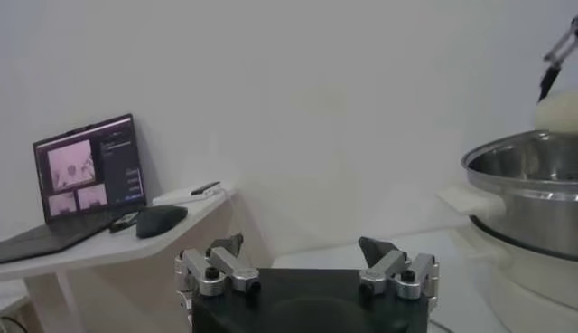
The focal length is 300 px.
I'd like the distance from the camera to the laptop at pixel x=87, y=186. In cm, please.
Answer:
82.2 cm.
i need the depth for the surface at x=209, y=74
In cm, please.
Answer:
73.3 cm.
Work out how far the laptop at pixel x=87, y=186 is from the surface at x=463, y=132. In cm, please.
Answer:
96.7 cm.
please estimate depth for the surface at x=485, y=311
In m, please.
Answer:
0.416 m.
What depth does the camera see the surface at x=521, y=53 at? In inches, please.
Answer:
23.1 in.
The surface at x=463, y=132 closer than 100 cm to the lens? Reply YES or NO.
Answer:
YES.
